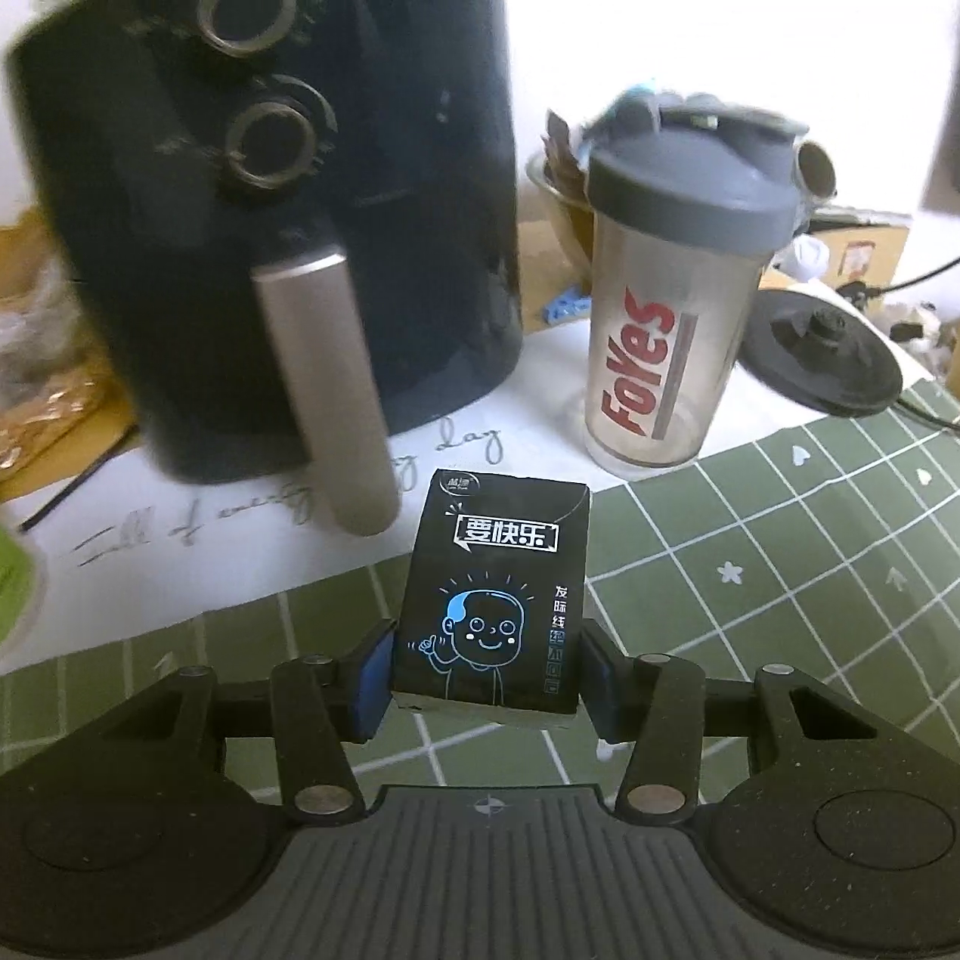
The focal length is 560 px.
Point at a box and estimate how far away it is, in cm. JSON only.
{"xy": [490, 612], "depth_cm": 13.1}
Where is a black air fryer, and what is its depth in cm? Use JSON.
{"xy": [209, 141], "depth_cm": 15.0}
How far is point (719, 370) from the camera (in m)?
0.24
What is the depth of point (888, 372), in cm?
33.5
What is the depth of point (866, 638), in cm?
22.7
